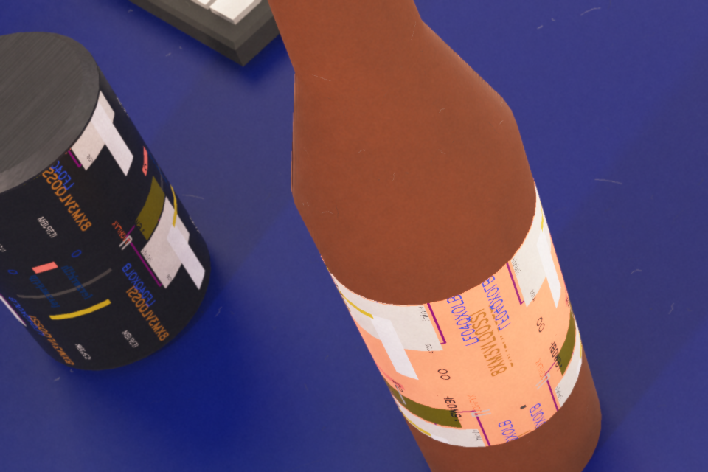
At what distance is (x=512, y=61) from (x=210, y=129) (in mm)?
128

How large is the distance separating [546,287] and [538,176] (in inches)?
5.76

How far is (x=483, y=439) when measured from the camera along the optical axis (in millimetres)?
414

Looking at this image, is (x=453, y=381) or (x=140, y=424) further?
(x=140, y=424)

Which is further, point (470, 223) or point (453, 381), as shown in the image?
point (453, 381)

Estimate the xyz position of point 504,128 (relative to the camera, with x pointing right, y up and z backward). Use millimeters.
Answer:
(37, 26, -349)

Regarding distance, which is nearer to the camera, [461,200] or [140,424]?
[461,200]

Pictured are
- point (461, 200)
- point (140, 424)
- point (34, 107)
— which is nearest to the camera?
point (461, 200)

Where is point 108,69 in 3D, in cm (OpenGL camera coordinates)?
(-10.9, 7.4, -63.2)

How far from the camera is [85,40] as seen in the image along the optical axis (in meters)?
0.65

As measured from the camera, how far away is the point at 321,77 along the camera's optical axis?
319mm

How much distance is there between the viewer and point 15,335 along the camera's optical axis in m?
0.55

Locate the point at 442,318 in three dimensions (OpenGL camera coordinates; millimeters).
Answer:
(23, -21, -366)

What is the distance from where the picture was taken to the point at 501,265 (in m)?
0.36

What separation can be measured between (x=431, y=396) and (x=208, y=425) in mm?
126

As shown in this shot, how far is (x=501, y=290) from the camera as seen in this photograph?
14.39 inches

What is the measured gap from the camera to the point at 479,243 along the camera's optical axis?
34.9 centimetres

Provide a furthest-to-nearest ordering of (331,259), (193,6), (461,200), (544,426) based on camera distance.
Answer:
(193,6), (544,426), (331,259), (461,200)

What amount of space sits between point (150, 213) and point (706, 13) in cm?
22.9

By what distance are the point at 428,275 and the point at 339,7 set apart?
7.9cm

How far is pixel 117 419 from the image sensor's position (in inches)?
20.19

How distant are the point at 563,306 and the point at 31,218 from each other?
0.17 m

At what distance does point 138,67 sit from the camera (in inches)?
24.67
